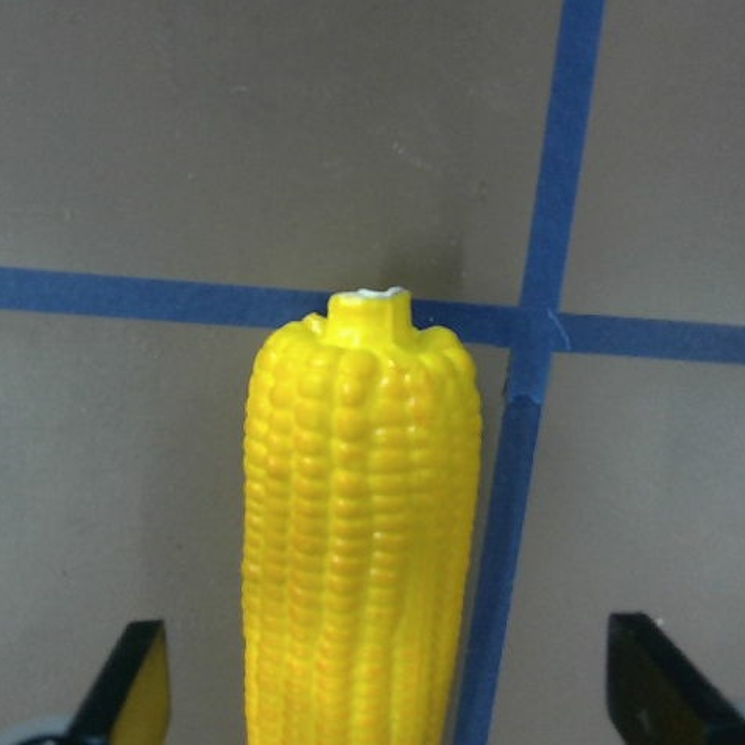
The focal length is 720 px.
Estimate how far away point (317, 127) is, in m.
0.163
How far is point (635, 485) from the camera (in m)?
0.189
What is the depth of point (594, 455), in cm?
18.6
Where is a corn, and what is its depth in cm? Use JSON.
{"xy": [362, 444], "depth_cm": 13.5}
